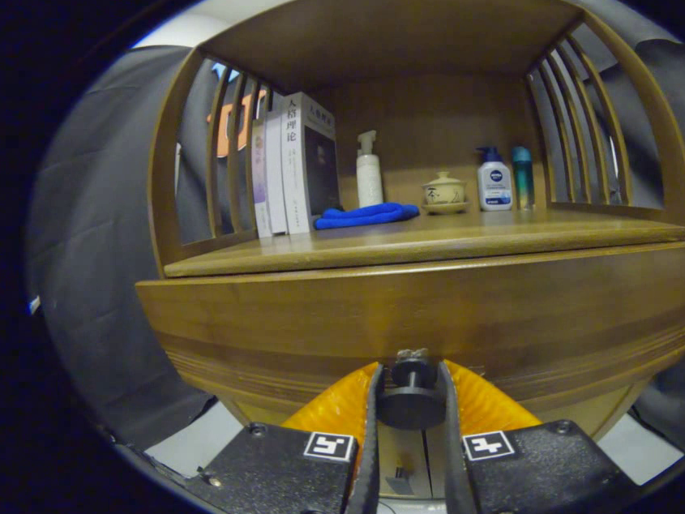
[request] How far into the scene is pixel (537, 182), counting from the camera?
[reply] about 0.381 m
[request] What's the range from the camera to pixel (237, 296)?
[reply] about 0.182 m
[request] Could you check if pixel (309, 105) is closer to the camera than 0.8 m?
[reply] yes
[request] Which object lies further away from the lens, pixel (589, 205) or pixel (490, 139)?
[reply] pixel (490, 139)
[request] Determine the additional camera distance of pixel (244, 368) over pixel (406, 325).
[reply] about 0.055 m
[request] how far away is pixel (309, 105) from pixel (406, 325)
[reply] about 0.439 m
